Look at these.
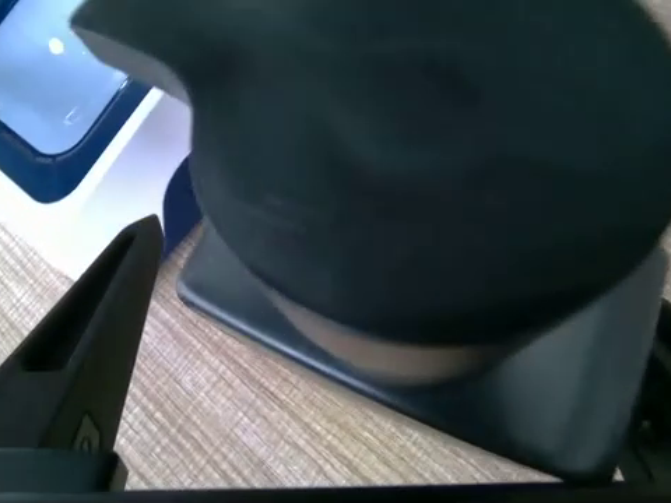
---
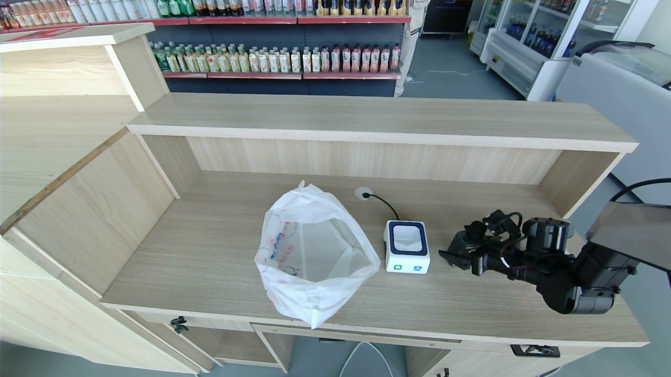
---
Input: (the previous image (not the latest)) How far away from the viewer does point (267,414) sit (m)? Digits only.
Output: 0.153
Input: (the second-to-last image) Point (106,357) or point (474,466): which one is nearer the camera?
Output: point (106,357)
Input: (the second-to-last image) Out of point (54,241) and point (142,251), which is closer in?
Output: point (142,251)
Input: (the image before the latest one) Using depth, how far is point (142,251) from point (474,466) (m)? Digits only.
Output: 0.115
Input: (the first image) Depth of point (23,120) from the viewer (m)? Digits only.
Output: 0.135
